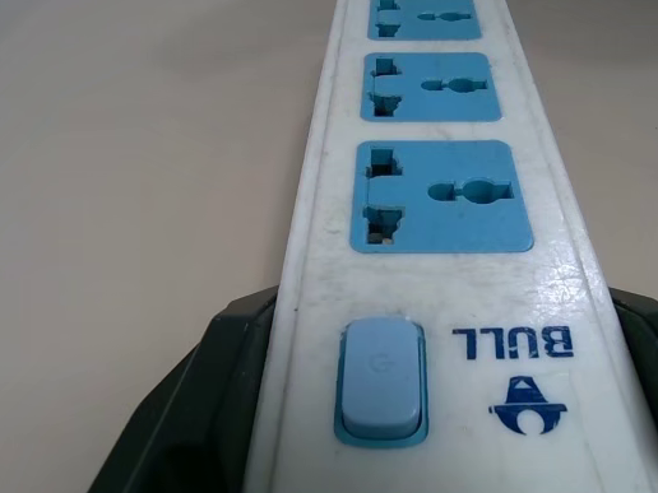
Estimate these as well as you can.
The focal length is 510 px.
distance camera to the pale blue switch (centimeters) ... 6.9
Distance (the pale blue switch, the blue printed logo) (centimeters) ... 2.1
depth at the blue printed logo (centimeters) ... 7.0
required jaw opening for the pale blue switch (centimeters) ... 1.3
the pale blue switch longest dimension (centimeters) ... 1.8
